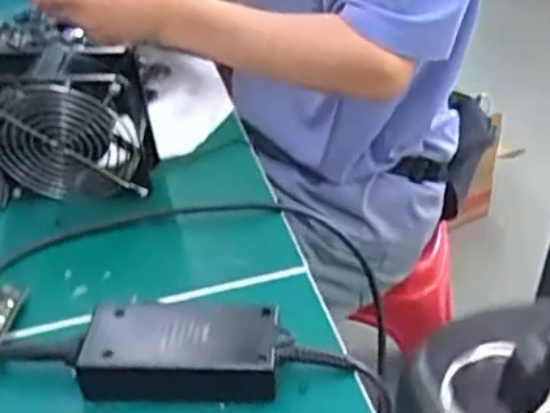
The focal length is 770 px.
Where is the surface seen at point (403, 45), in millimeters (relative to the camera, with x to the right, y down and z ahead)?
(119, -150, 704)

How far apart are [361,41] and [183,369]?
14.30 inches

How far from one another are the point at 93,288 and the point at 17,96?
0.15 metres

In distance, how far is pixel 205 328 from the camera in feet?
1.52

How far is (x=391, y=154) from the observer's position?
0.84 meters

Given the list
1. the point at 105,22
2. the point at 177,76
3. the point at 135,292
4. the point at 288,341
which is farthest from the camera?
the point at 177,76

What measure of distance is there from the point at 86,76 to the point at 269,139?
38.4cm

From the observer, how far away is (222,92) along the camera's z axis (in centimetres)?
75.8

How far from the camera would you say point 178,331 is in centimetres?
46.5

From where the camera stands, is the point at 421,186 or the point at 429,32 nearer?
the point at 429,32

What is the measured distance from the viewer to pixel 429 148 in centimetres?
87.3

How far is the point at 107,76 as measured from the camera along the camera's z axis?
0.56 m

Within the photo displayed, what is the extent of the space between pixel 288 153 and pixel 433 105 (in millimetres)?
179

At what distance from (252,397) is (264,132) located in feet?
1.68

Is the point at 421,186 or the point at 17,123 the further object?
the point at 421,186

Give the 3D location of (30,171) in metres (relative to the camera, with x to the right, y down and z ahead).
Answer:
(-0.192, -0.027, 0.609)

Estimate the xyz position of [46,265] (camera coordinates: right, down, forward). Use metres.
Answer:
(-0.166, 0.043, 0.565)

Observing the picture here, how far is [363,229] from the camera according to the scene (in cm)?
87.5

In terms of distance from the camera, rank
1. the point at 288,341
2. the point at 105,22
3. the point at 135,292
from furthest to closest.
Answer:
the point at 105,22 → the point at 135,292 → the point at 288,341

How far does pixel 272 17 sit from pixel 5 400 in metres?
0.40

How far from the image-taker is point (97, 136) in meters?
0.59

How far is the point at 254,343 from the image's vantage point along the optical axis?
449 millimetres

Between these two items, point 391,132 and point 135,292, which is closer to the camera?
point 135,292
